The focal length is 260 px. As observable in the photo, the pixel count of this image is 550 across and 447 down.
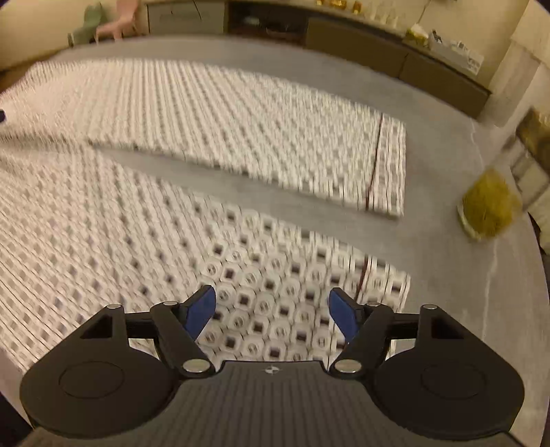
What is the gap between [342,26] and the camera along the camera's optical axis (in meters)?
0.996

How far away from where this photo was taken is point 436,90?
107.7cm

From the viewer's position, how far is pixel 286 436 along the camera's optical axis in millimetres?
40

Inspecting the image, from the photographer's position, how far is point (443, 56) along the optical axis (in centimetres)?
103.6

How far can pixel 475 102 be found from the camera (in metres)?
1.009

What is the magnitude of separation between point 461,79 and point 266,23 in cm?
120.3

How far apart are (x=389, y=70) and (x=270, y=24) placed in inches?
30.54

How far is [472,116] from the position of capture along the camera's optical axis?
1082mm

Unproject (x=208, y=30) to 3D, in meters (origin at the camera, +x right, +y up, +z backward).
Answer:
(-0.395, 1.207, -1.166)

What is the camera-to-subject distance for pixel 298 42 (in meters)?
1.195

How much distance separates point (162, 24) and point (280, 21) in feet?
2.511

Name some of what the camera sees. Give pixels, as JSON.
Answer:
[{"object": "grey bed", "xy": [447, 275]}]

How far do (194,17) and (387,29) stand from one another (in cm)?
114.5

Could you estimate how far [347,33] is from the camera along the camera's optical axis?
1015 mm

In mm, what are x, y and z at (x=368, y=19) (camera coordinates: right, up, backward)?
(547, 1234, -1047)
